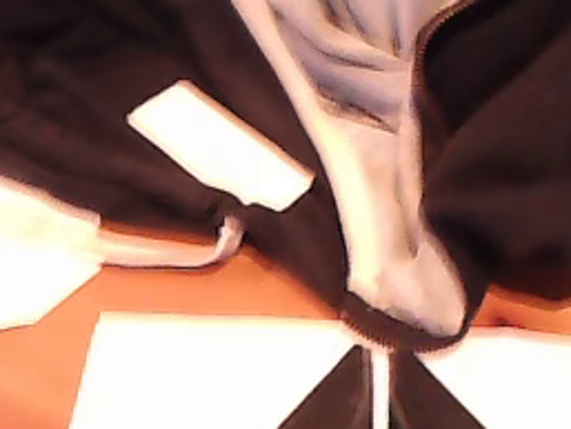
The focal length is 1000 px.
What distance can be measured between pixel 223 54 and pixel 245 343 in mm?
147

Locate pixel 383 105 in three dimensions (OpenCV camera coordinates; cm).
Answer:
(4.6, -5.2, 47.3)

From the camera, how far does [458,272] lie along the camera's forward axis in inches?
16.77

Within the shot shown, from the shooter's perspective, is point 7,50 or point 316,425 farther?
point 7,50

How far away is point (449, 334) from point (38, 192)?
0.673ft

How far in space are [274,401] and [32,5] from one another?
0.811 ft

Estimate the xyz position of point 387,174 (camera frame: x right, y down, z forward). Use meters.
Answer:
(0.048, -0.019, 0.469)

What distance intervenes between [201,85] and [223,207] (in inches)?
3.90

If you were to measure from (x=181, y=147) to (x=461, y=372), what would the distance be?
0.176 meters

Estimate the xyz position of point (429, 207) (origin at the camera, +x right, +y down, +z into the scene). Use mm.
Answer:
(61, -3, 425)

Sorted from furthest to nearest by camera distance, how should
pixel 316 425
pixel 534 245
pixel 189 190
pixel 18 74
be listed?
pixel 18 74 > pixel 189 190 > pixel 534 245 > pixel 316 425

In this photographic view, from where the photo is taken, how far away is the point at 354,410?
0.110 metres

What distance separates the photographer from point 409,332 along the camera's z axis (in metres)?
0.421

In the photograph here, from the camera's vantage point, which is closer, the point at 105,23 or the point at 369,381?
the point at 369,381

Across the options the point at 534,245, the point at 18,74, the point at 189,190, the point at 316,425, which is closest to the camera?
the point at 316,425

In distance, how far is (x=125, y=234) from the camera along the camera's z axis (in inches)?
18.46

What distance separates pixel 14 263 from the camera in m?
0.462

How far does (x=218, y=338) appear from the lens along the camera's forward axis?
17.09 inches

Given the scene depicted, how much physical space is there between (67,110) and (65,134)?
2.0 centimetres

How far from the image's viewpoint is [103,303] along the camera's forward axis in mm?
448

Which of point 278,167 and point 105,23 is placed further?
point 105,23

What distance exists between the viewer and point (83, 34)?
0.539 meters

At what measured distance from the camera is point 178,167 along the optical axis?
0.484 m
